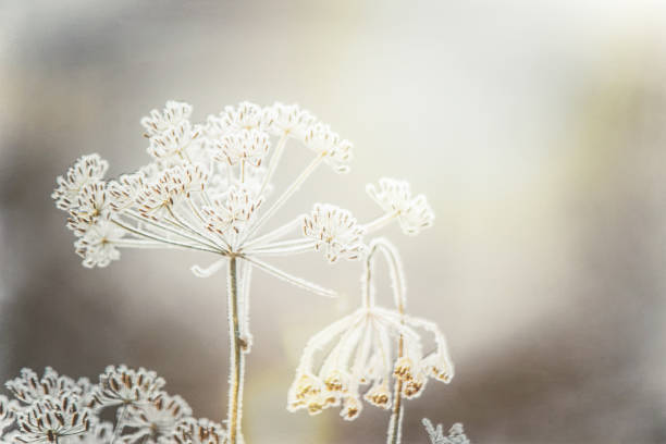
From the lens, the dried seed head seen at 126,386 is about 17 centimetres away.
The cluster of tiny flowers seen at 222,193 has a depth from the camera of 17 centimetres.
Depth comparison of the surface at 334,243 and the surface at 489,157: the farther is the surface at 489,157.
